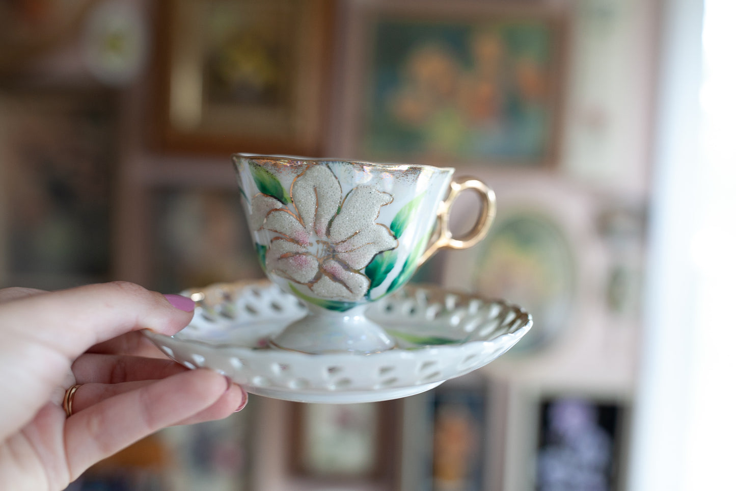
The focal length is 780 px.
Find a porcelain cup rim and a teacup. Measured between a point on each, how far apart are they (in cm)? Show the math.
Porcelain cup rim: pixel (344, 160), depth ~ 27.8 cm
Teacup: pixel (347, 237), depth ~ 28.5 cm
Difference across the image ~ 2.7 cm
Depth difference = 28.5 - 27.8 = 0.7 cm
Total distance = sqrt(difference across the image**2 + depth difference**2) = sqrt(2.7**2 + 0.7**2) = 2.8 cm
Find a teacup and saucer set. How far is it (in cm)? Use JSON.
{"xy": [345, 286], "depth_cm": 29.5}
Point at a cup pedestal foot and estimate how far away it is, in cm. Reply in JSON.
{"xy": [333, 333], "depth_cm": 30.3}
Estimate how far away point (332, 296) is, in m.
0.300
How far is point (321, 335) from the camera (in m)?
0.301
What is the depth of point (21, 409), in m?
0.262
